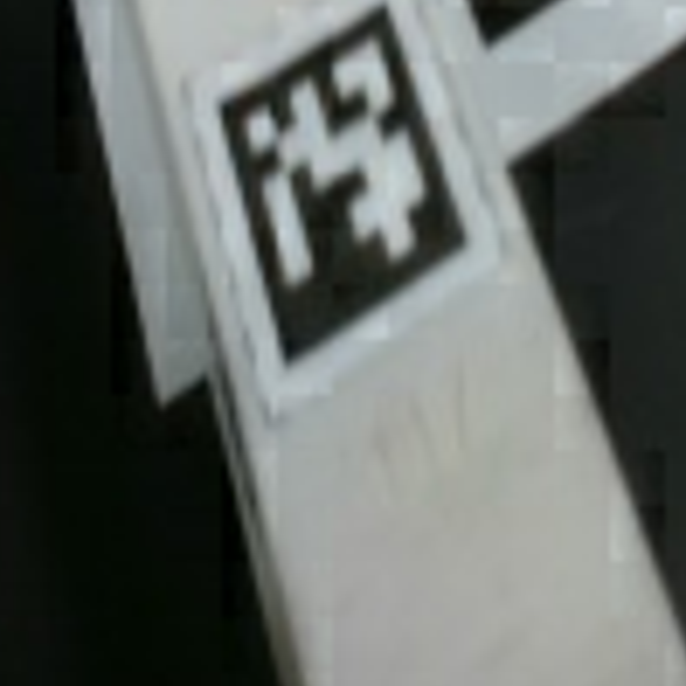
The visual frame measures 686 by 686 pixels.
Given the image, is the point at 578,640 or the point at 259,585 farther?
the point at 259,585

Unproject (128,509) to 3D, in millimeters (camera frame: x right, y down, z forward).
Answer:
(-26, 11, 133)

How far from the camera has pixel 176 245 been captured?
0.14 metres

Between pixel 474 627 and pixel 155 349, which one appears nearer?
pixel 474 627

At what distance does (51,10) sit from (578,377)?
0.09 meters

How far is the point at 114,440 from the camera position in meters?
0.14

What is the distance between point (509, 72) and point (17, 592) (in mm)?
74

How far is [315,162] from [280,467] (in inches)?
0.77

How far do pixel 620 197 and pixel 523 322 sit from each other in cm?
4.4

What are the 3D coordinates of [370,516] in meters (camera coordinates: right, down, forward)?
(0.002, 0.009, 0.099)

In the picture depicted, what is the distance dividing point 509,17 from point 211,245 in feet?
0.20

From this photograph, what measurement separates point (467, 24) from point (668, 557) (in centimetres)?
5.0

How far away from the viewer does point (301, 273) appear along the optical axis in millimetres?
107

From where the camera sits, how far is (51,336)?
0.14 m

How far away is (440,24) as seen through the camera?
0.12 m

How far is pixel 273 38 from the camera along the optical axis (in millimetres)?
116

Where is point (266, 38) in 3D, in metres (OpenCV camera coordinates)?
(-0.008, -0.018, 0.116)

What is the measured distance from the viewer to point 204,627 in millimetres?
129

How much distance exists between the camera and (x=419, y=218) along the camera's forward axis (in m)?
0.11

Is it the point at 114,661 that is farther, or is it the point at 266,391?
the point at 114,661

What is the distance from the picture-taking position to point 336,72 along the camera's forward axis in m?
0.11
